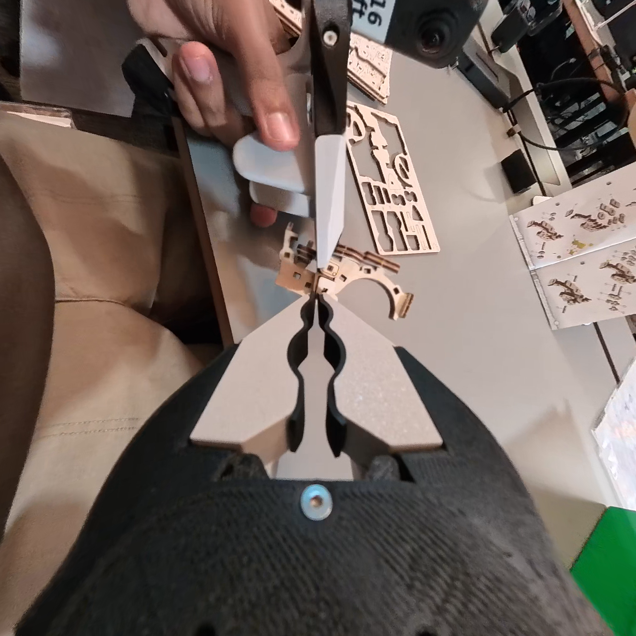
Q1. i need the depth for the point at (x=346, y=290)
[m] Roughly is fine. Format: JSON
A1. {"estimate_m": 0.22}

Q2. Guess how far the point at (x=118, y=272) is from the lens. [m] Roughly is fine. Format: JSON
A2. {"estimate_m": 0.21}

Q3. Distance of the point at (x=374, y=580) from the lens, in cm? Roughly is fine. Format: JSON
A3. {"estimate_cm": 4}

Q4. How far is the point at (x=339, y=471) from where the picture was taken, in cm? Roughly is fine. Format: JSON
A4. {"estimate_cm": 18}

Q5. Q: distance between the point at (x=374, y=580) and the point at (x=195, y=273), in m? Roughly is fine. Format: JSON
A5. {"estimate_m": 0.26}

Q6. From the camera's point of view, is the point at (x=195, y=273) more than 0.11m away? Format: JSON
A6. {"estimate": true}

